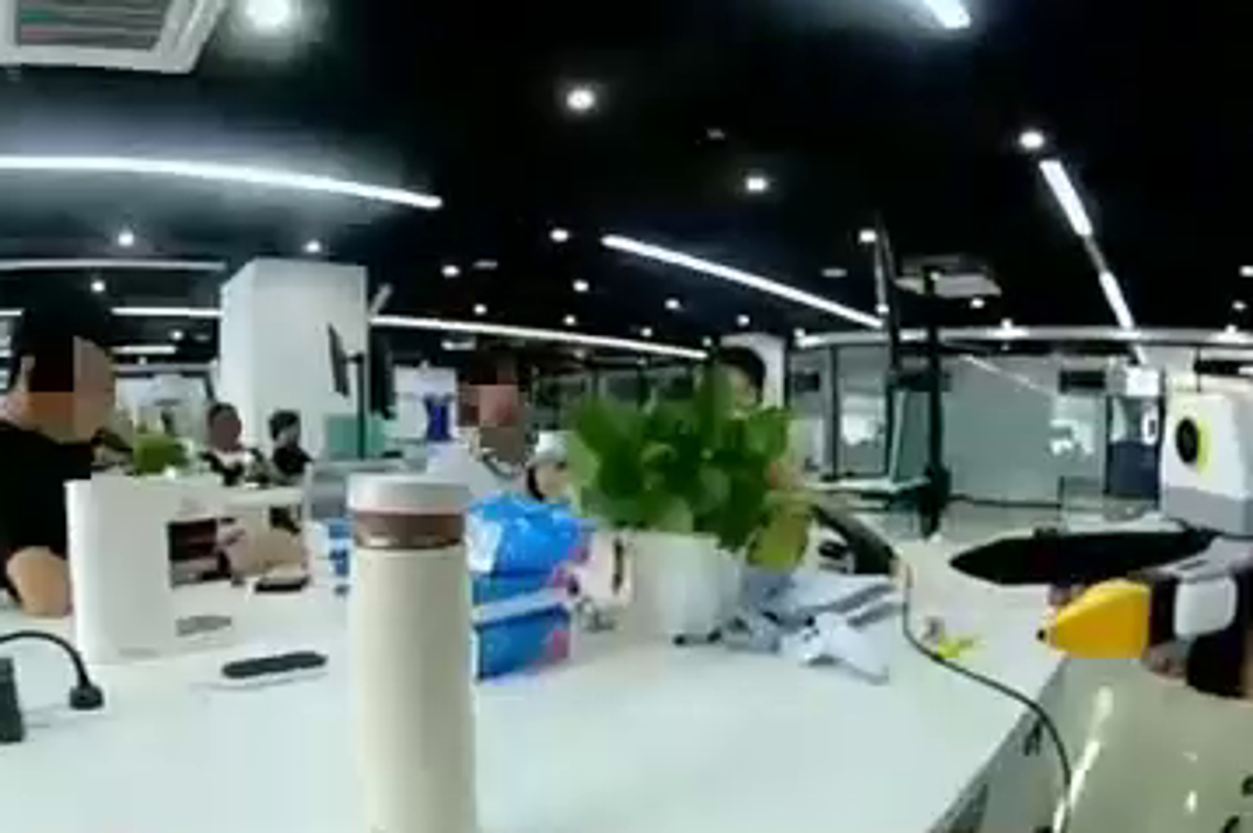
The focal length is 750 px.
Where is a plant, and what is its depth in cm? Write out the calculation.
Pixel: (677, 463)
Edge pixels: (572, 465), (778, 465)
Span in pixels = 778 - 572 = 206 px
Physical span ≈ 25.0 cm
Distance from the camera = focal length * physical span / span in pixels = 750 * 25.0 / 206 = 91.0 cm
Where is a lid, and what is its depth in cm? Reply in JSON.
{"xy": [383, 491], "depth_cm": 34.5}
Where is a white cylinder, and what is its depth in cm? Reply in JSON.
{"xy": [407, 575], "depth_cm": 34.7}
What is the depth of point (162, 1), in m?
1.829
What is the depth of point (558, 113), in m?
3.593
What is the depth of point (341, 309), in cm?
602.9
